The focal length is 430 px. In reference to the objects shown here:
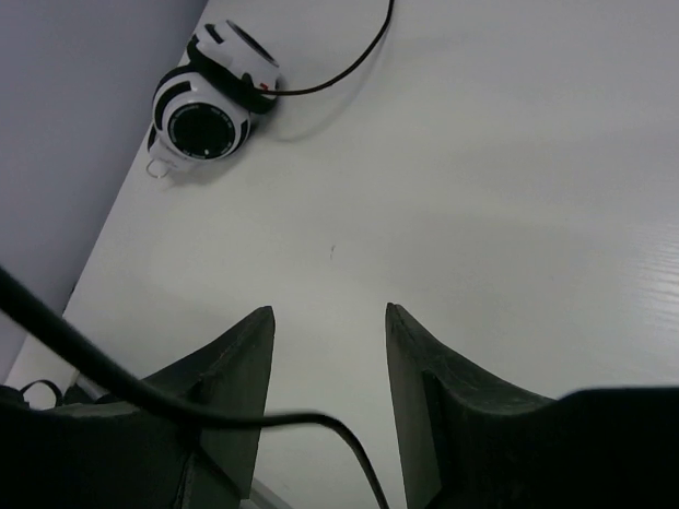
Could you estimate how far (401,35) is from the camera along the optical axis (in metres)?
0.40

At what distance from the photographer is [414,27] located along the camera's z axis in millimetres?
390

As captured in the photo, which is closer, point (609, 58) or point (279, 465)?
point (609, 58)

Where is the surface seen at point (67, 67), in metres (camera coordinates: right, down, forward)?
(-0.389, -0.268, 0.619)

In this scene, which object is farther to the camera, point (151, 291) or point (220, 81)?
point (151, 291)

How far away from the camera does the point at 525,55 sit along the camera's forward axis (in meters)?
0.31

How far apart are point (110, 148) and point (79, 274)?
8.06 inches

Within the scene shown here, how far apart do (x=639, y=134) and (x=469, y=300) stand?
0.14m

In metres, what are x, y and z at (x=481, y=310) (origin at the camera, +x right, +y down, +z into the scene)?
(0.089, 0.035, 0.269)

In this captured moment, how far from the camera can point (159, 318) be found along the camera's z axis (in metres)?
0.47

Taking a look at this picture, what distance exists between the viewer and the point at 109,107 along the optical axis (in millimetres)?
667

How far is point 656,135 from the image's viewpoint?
0.802 feet

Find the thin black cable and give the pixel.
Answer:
(322, 423)

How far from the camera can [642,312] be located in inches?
8.66

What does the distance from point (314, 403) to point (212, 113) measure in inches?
11.48

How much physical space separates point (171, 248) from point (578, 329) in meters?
0.42

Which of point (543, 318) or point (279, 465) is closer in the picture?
point (543, 318)

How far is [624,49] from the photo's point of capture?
27.2cm
